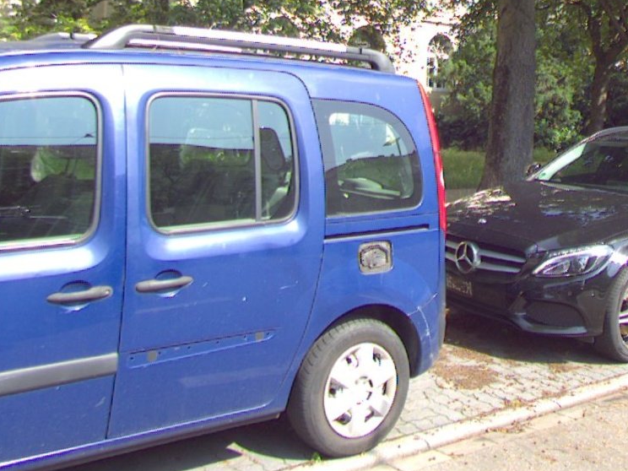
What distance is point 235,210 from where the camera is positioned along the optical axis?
4.18 m

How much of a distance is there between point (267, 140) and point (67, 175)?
2.88 ft

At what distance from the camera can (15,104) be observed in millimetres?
2959

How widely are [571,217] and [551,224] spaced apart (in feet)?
0.82

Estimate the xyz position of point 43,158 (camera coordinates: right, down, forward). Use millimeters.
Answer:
(-963, -270, 3042)

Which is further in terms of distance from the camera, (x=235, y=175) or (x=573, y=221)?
(x=573, y=221)

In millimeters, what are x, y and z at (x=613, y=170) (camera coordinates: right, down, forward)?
(2770, -578, 7587)

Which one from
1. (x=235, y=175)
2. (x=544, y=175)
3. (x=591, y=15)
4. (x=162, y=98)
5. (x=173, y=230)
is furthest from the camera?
(x=591, y=15)

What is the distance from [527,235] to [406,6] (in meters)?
18.7

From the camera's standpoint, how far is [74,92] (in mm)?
3098

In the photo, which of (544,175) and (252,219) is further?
(544,175)

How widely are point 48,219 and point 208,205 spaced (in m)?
1.24

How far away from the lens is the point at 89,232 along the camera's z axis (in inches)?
189

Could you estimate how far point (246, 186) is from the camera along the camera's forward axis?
14.0 ft

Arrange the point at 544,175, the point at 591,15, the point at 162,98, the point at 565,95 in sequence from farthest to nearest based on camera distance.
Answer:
the point at 565,95
the point at 591,15
the point at 544,175
the point at 162,98

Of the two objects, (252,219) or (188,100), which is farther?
(252,219)

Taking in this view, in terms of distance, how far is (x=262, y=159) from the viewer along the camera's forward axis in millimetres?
3546

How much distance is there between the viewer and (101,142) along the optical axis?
3.09 metres

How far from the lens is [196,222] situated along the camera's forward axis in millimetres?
4494

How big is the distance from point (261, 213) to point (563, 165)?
4113mm

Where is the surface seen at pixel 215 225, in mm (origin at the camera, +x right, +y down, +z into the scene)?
(-491, -55, 4289)

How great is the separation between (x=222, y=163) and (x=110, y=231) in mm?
797

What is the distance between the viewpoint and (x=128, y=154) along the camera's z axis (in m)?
3.20
